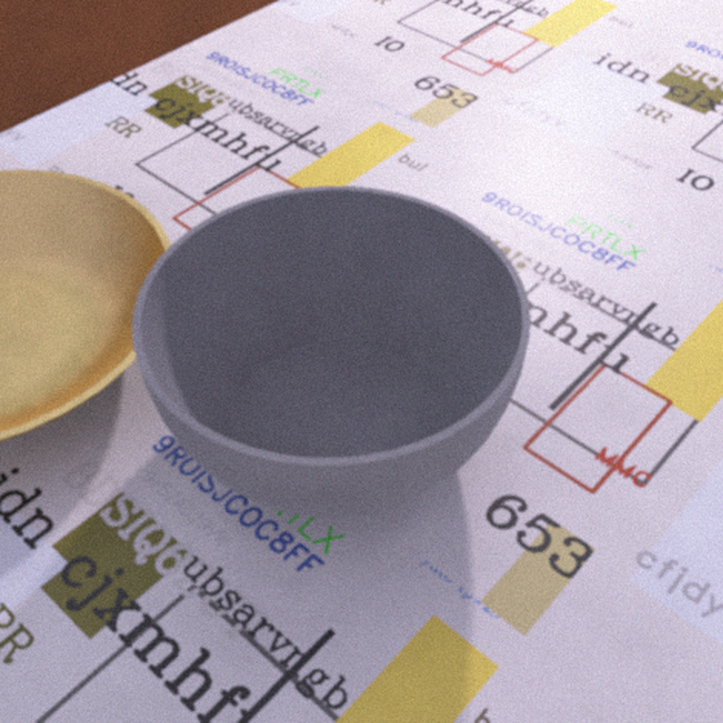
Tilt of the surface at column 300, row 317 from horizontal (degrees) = 55
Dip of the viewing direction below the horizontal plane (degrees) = 47
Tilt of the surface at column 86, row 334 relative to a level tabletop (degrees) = 2
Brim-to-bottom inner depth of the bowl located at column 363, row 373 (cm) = 5.6
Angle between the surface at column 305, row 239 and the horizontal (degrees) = 78
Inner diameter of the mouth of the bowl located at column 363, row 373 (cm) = 11.9
